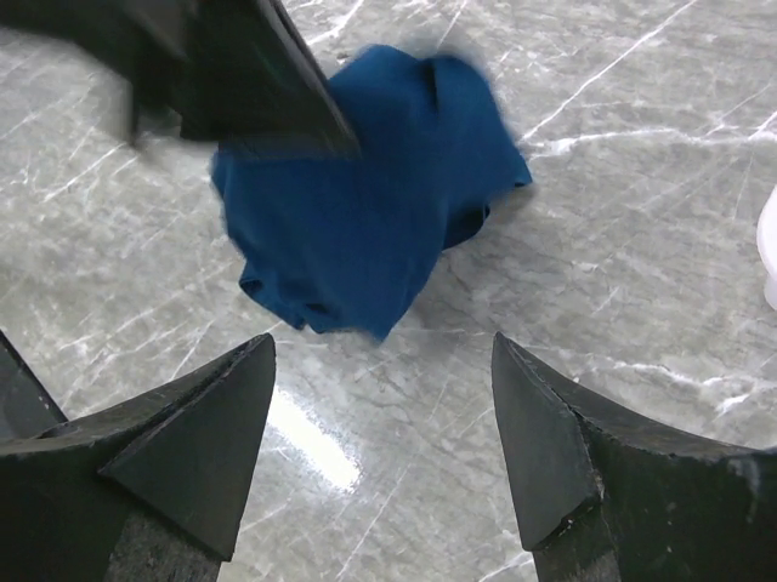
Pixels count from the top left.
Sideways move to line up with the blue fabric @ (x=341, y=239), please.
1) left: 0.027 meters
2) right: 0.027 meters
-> 1
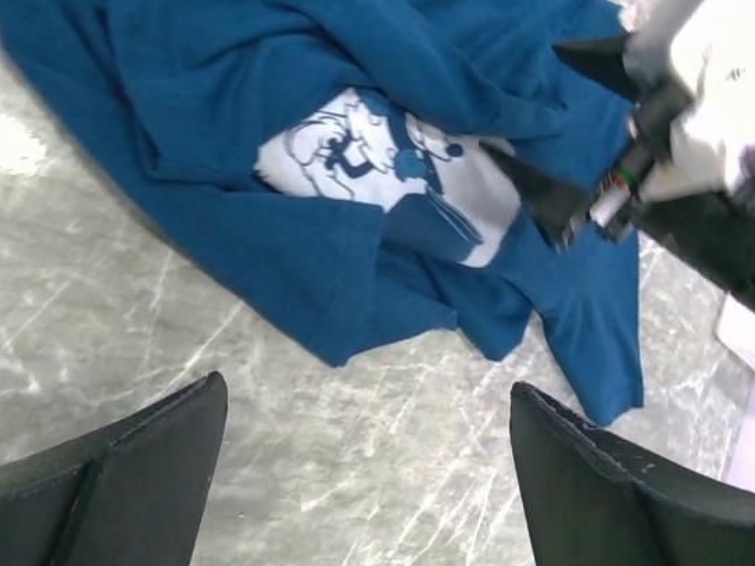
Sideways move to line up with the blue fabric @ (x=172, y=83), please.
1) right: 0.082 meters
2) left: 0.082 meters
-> 2
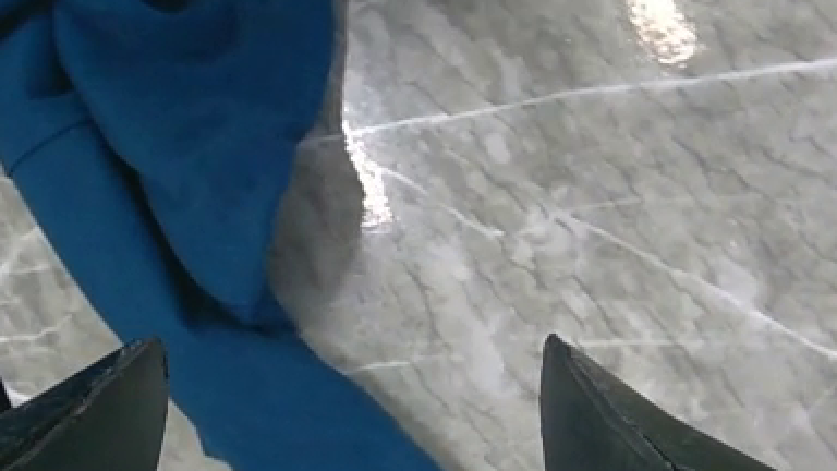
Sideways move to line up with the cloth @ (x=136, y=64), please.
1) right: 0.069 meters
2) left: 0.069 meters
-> 2
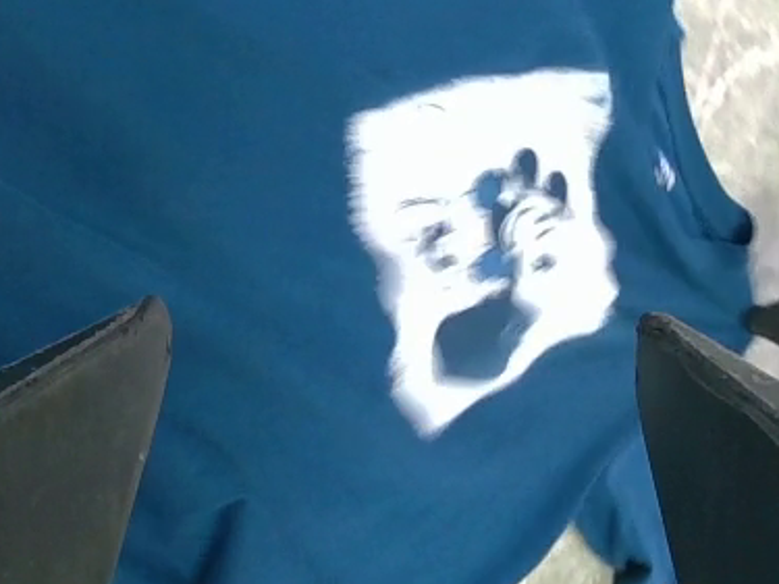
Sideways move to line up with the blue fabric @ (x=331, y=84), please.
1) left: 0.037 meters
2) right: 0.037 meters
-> 1
